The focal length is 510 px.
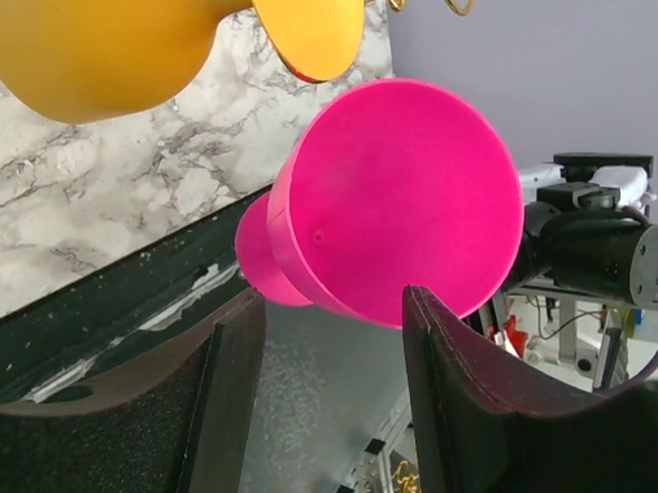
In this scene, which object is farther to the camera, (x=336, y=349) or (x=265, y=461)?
(x=336, y=349)

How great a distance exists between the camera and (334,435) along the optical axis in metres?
0.790

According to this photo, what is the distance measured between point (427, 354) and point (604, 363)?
75.5 centimetres

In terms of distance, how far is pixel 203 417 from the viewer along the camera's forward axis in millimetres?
87

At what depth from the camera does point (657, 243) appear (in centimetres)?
33.5

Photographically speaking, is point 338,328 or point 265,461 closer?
point 265,461

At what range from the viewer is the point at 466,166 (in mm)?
204

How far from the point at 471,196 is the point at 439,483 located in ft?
0.457

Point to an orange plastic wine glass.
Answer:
(95,31)

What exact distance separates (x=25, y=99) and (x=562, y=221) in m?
0.356

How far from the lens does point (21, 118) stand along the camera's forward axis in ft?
1.227

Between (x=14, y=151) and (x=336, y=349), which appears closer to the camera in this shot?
(x=14, y=151)

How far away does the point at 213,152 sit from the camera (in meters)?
0.531

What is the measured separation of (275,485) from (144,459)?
679 mm

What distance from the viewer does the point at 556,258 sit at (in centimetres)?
36.8

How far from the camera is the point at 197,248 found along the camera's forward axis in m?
0.528

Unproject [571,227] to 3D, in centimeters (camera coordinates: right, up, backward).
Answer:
(18.1, 1.4, -36.9)

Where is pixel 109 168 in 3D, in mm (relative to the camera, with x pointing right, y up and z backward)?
(-185, 66, -436)
